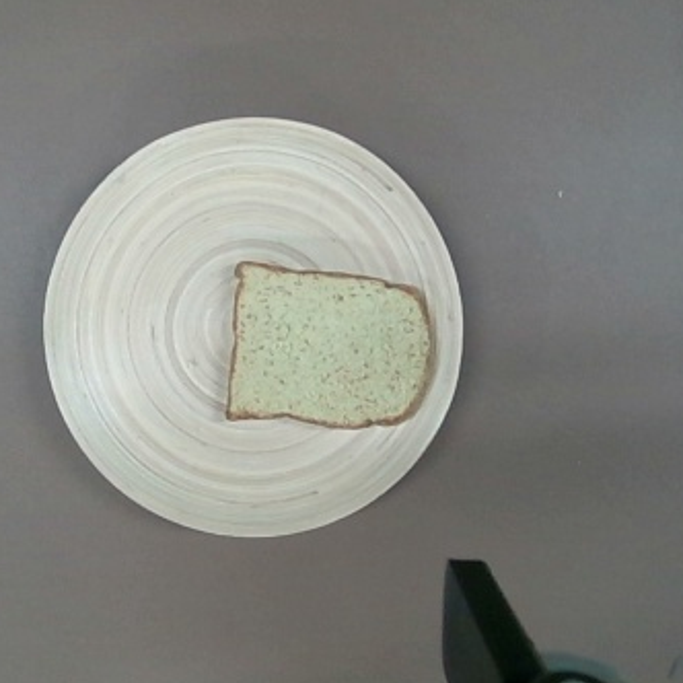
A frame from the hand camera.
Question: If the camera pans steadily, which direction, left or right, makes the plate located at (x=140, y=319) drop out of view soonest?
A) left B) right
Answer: B)

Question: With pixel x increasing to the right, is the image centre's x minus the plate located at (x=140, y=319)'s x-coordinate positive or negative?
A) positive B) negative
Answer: A)

